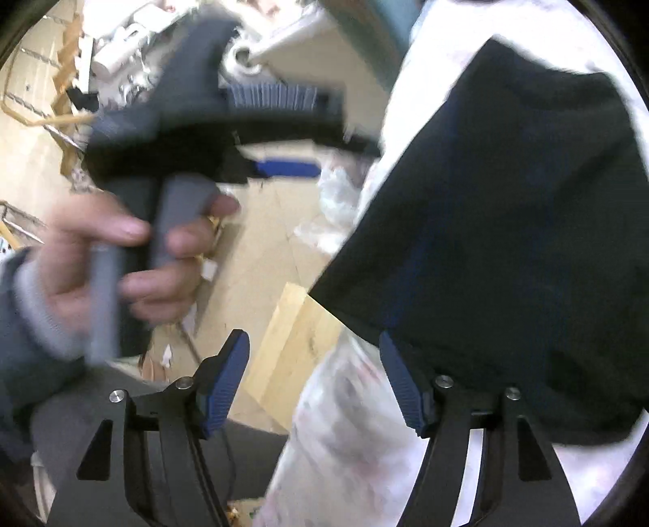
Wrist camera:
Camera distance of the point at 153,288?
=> 9.9 centimeters
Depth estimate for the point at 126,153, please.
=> 8.4 centimeters
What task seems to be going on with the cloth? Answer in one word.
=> Folding
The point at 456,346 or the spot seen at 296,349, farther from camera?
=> The spot seen at 296,349
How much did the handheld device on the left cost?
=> I can't tell the handheld device's price from the photo.
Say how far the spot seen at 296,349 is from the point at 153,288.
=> 67.4 centimeters
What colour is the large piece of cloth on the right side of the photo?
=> Black or very dark navy
